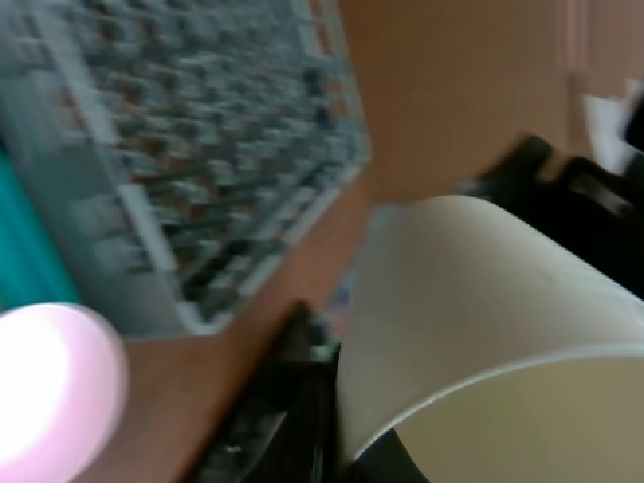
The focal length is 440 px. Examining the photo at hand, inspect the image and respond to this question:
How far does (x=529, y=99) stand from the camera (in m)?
0.774

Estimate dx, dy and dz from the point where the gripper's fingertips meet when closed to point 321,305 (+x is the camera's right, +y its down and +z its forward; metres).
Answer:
(-0.003, 0.073, 0.636)

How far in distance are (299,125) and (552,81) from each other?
0.458 m

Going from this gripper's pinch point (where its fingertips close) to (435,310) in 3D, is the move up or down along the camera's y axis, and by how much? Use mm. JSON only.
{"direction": "up", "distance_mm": 21}

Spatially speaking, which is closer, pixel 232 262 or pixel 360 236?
pixel 232 262

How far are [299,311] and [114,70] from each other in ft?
1.298

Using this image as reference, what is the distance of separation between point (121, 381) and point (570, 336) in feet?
1.120

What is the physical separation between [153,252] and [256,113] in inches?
12.82

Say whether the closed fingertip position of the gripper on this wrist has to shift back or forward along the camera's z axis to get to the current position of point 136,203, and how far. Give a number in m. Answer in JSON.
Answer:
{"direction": "forward", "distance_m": 0.203}

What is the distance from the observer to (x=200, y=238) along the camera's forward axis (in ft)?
1.567

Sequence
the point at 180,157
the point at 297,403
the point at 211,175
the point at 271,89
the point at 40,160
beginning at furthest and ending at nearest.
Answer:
the point at 271,89 → the point at 211,175 → the point at 180,157 → the point at 40,160 → the point at 297,403

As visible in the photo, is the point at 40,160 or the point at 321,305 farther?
the point at 321,305

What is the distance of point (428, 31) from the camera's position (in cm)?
78.0

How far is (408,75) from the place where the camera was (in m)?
0.830

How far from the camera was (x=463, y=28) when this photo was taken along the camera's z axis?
2.489 feet

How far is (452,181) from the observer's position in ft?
2.937

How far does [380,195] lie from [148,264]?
0.709 metres

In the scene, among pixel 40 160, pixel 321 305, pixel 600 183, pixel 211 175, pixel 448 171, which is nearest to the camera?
pixel 600 183

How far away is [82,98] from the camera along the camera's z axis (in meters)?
0.269

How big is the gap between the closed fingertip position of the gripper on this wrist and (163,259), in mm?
247

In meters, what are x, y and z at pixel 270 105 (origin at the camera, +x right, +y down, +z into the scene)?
(-0.071, -0.188, 0.604)

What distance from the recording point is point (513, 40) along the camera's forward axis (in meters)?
0.741

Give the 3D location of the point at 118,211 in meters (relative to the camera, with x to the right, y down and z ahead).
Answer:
(-0.140, -0.021, 0.306)

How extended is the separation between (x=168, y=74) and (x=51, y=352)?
287 millimetres

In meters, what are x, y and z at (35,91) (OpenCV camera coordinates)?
(-0.182, -0.095, 0.281)

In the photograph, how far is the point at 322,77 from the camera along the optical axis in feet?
2.265

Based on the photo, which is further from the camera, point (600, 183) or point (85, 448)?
point (85, 448)
